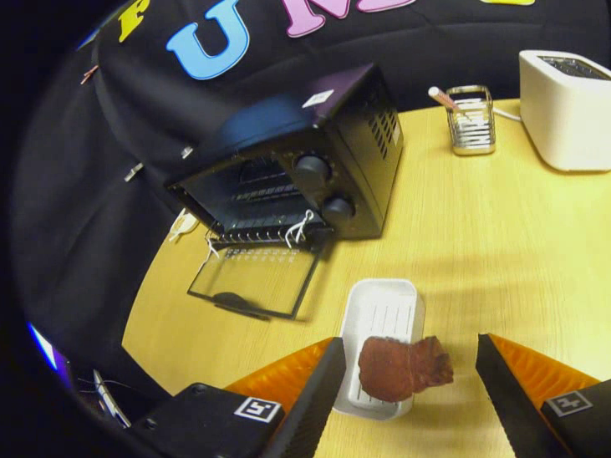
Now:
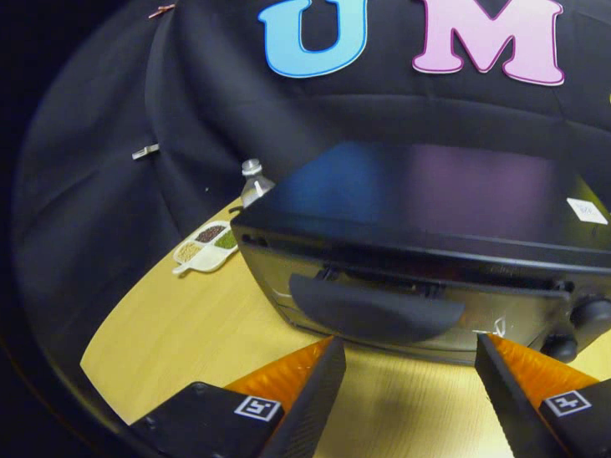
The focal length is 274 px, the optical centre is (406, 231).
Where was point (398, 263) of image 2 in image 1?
[212, 172]
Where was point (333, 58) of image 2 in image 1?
[231, 53]
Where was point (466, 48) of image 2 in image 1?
[321, 6]
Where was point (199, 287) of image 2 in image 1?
[187, 244]
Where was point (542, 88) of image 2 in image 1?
[400, 9]
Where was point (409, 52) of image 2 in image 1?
[282, 27]
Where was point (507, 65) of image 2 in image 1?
[360, 4]
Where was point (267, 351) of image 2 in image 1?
[218, 261]
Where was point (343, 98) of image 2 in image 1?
[252, 77]
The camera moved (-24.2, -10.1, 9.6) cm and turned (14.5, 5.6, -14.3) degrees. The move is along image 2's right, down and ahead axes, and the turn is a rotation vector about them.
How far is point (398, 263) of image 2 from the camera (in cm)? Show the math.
Match in image 1: (212, 172)
Lens distortion: too large to triangulate
Estimated depth: about 17.2 cm
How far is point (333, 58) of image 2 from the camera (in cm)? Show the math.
Match in image 1: (231, 53)
Lens distortion: too large to triangulate
Estimated depth: about 50.9 cm
